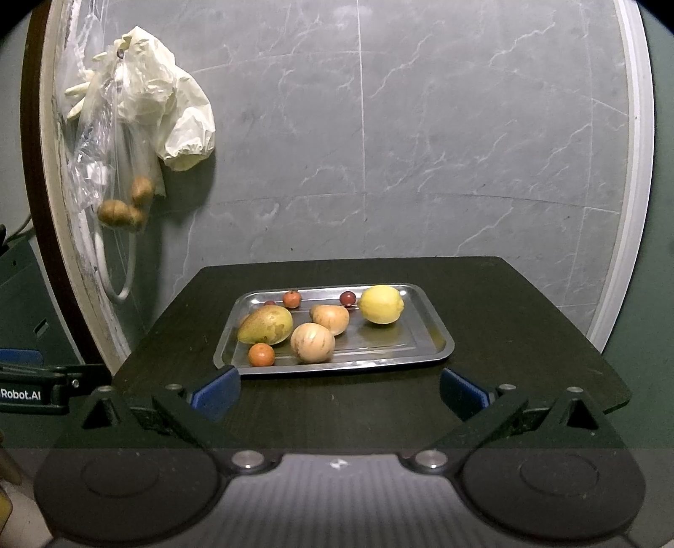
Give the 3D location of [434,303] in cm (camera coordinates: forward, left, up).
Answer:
(46.9, -14.3, -1.2)

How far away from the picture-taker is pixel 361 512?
0.133 ft

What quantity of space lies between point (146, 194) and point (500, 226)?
70.3 centimetres

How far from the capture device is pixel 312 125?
51.7 centimetres

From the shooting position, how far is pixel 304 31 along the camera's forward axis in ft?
1.392

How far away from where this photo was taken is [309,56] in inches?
17.77

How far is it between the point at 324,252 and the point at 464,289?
283 mm

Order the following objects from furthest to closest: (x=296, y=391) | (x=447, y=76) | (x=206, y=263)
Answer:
(x=206, y=263), (x=447, y=76), (x=296, y=391)

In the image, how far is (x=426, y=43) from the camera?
437mm

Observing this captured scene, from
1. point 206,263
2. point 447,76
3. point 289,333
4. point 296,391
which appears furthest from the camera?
point 206,263

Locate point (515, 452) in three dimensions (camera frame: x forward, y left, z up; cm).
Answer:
(5.1, -3.5, -3.2)

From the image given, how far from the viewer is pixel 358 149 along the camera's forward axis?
53.6 centimetres

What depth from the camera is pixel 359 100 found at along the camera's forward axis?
1.624ft

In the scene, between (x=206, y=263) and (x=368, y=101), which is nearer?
(x=368, y=101)

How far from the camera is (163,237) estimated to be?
609 millimetres

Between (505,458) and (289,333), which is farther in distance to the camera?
(289,333)

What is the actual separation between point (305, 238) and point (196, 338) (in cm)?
29.9

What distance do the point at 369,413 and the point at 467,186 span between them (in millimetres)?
481

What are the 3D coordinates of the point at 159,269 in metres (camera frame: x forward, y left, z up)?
(0.643, 0.429, 0.061)

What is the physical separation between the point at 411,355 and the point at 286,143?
435 millimetres

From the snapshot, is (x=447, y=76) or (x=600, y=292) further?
(x=600, y=292)

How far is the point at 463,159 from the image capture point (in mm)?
538

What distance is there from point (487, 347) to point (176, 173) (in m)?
0.641
